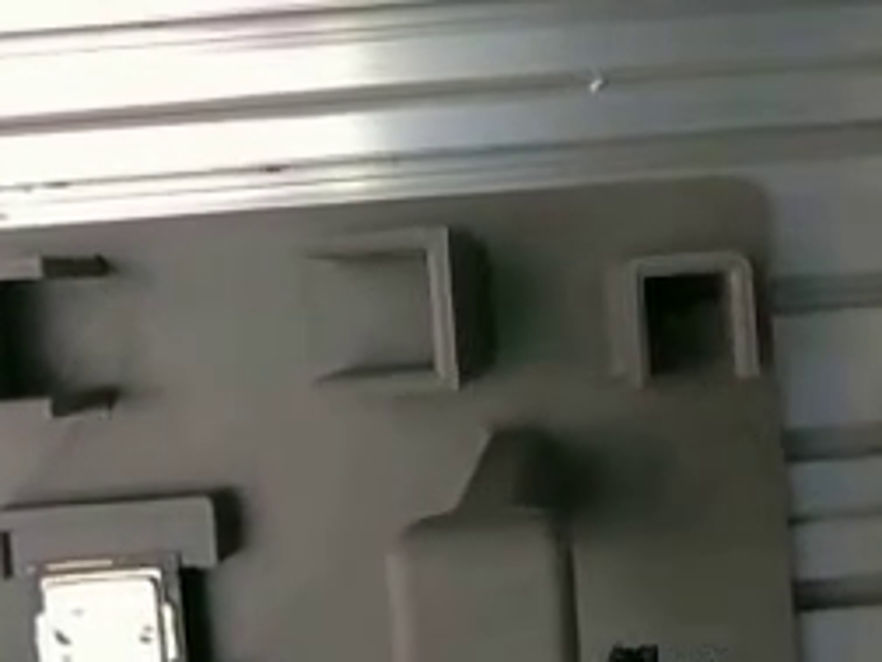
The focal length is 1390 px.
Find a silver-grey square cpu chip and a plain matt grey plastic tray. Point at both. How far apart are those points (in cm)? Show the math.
Silver-grey square cpu chip: at (110, 639), depth ~ 34.3 cm
Plain matt grey plastic tray: at (547, 341), depth ~ 35.9 cm
Difference in the image plane ~ 13.1 cm
Depth difference = 35.9 - 34.3 = 1.6 cm
Total distance = sqrt(difference in the image plane**2 + depth difference**2) = sqrt(13.1**2 + 1.6**2) = 13.2 cm
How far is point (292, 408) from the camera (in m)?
0.36
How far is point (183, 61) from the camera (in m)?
0.36
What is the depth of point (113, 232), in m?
0.36
